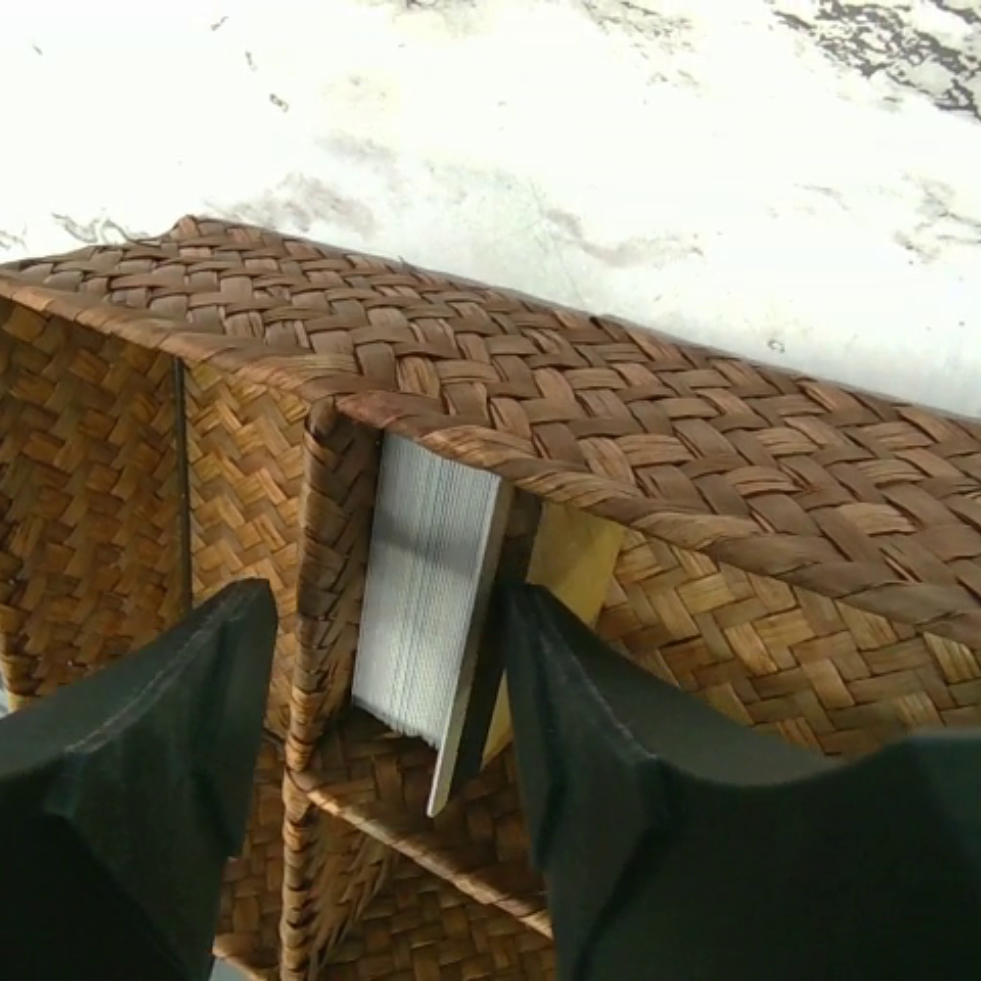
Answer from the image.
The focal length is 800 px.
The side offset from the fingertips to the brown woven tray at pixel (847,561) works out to 2.4 inches right.
